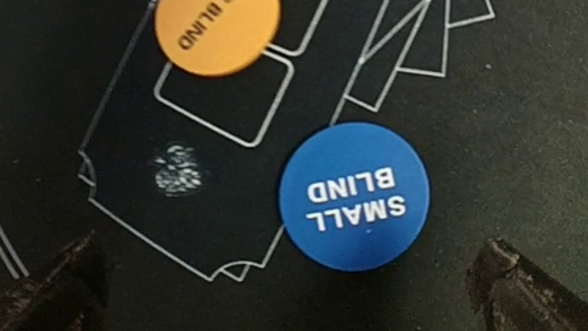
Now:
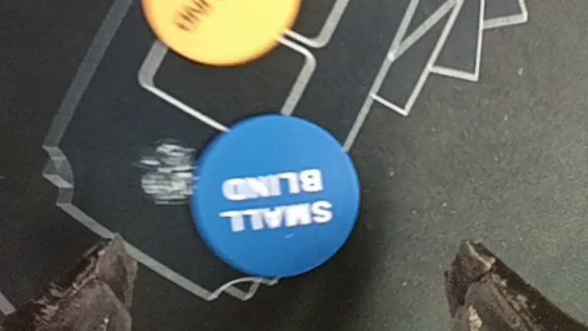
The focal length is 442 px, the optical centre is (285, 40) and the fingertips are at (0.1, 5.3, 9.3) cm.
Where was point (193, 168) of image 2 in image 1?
[193, 165]
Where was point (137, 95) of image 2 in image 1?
[148, 105]
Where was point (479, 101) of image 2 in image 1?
[447, 97]
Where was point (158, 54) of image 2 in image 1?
[164, 70]
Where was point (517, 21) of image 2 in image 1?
[484, 19]
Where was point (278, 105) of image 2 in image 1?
[263, 108]
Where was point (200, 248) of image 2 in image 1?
[200, 235]
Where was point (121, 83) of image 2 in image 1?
[135, 96]
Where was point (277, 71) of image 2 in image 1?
[261, 79]
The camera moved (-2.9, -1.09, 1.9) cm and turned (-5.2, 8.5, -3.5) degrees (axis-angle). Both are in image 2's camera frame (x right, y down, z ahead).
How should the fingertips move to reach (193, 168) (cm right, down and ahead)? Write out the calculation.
Same point in image 1: (193, 165)
Lens distortion: small
Corrected for the turn = (193, 165) rotated by (5.2, -8.5, 3.5) degrees = (118, 119)
Parallax in x = 118 - 193 = -75 px
Pixels from centre = 118 - 285 = -167 px
Depth = (focal length · move right - pixels from centre · move ahead) / parallax = (442 · (-2.9) - (-167) · 1.9) / (-75) = (-1281.8 - (-317.3)) / (-75) = -964.5 / (-75) = 12.9 cm
Right of the camera ≈ -2.8 cm
Down from the camera ≈ 3.9 cm
Offset = (right, down, depth) - fingertips = (-2.8, 3.9, 12.9) - (0.1, 5.3, 9.3) = (-2.9, -1.4, 3.6) cm
Between the fingers? no
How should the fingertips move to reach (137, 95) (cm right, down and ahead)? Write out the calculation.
Same point in image 1: (148, 105)
Lens distortion: small
Corrected for the turn = (148, 105) rotated by (5.2, -8.5, 3.5) degrees = (71, 56)
Parallax in x = 71 - 137 = -66 px
Pixels from centre = 71 - 285 = -214 px
Depth = (focal length · move right - pixels from centre · move ahead) / parallax = (442 · (-2.9) - (-214) · 1.9) / (-66) = (-1281.8 - (-406.6)) / (-66) = -875.2 / (-66) = 13.3 cm
Right of the camera ≈ -4.6 cm
Down from the camera ≈ 1.7 cm
Offset = (right, down, depth) - fingertips = (-4.6, 1.7, 13.3) - (0.1, 5.3, 9.3) = (-4.7, -3.6, 4.0) cm
Between the fingers? no
